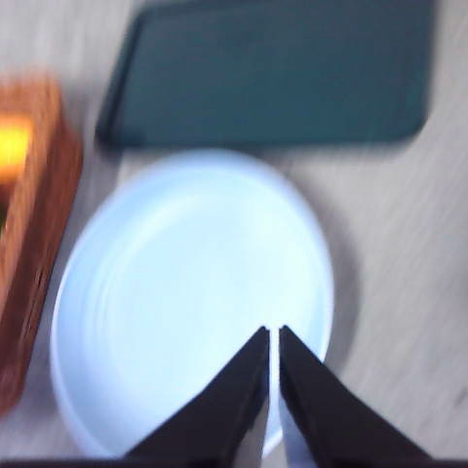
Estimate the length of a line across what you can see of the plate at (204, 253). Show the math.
True size ≈ 19.4 cm
Edge pixels: (51, 350), (317, 223)
Size in the image = √((317 − 51)² + (350 − 223)²) = 295 px
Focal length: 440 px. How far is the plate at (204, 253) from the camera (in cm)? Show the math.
Distance = focal length × true size ÷ size in the image = 440 × 19.4 ÷ 295 = 28.9 cm
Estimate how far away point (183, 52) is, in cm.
35.7
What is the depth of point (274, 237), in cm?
27.8
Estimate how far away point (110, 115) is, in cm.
36.7
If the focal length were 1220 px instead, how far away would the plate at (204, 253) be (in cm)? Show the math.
Distance = focal length × true size ÷ size in the image = 1220 × 19.4 ÷ 295 = 80.2 cm
